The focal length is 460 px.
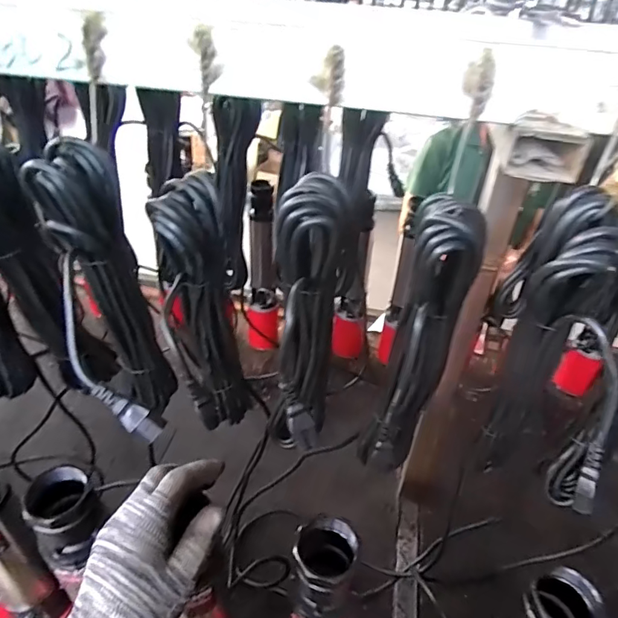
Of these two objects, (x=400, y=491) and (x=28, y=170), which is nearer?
(x=28, y=170)

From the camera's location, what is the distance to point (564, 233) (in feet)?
1.196

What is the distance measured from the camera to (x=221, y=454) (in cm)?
102.3

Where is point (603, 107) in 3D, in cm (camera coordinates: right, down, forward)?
(22.3, -15.3, 35.1)

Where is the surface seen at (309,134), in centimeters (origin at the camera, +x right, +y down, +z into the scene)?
(0.0, -26.5, 70.2)

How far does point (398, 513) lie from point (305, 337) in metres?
0.563

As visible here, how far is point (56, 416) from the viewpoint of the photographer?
87.8cm

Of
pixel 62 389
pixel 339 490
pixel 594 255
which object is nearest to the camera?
pixel 594 255

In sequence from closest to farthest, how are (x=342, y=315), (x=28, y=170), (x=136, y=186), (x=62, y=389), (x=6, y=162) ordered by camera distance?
(x=28, y=170) < (x=6, y=162) < (x=62, y=389) < (x=136, y=186) < (x=342, y=315)

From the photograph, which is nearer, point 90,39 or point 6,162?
point 90,39

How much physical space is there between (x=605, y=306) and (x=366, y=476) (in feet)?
1.744

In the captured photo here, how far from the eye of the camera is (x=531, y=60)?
1.128ft

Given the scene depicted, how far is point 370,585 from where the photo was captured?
76.2 centimetres

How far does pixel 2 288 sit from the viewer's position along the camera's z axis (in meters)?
0.526

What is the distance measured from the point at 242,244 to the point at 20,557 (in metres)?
0.544

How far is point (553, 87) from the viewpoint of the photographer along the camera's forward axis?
13.83 inches

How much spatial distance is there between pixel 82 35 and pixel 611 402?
0.532 metres

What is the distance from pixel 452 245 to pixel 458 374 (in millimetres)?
384

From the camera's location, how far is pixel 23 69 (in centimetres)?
42.2

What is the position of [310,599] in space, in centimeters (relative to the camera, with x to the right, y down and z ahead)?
(0.1, 25.2, 40.2)

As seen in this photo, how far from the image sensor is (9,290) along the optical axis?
0.531 meters

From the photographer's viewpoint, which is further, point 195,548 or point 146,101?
point 146,101

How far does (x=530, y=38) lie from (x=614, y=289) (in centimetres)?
40.4
